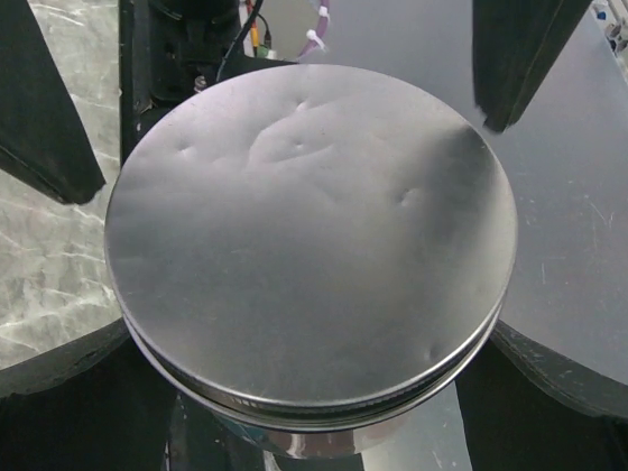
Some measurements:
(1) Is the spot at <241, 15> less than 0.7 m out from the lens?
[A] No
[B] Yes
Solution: [B] Yes
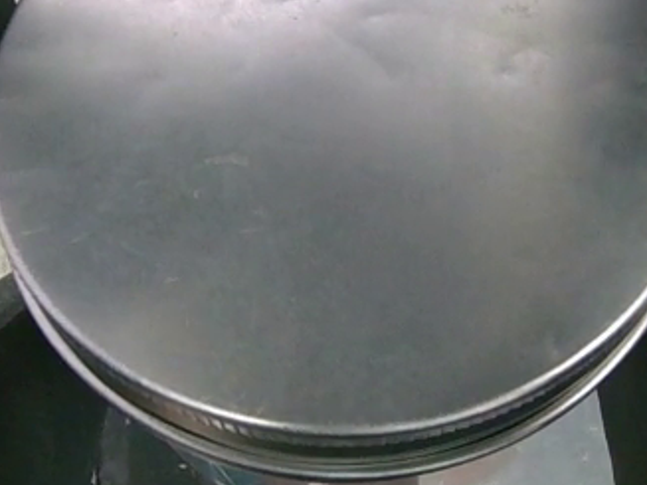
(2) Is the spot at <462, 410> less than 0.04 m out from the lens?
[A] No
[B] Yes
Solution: [A] No
